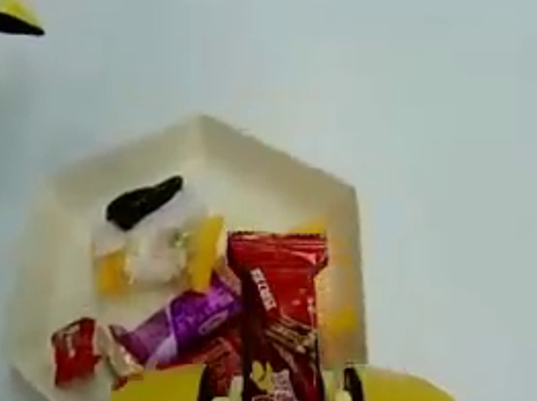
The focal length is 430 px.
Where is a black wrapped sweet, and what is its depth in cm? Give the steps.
Location: (144, 203)
Opposite edges: (112, 222), (175, 176)
Span in the image = √((175 - 112)² + (222 - 176)²) = 78 px
True span ≈ 4.9 cm
Distance from the camera = focal length · true span / span in the image = 430 · 4.9 / 78 = 27.0 cm
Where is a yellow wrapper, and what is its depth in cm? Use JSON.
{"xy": [158, 256], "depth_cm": 23.3}
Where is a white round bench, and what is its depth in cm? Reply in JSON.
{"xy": [458, 86], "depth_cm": 36.6}
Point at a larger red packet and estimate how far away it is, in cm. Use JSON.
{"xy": [279, 273], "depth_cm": 15.1}
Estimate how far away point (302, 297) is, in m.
0.146
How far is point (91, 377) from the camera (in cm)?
20.5
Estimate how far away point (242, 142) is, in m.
0.279
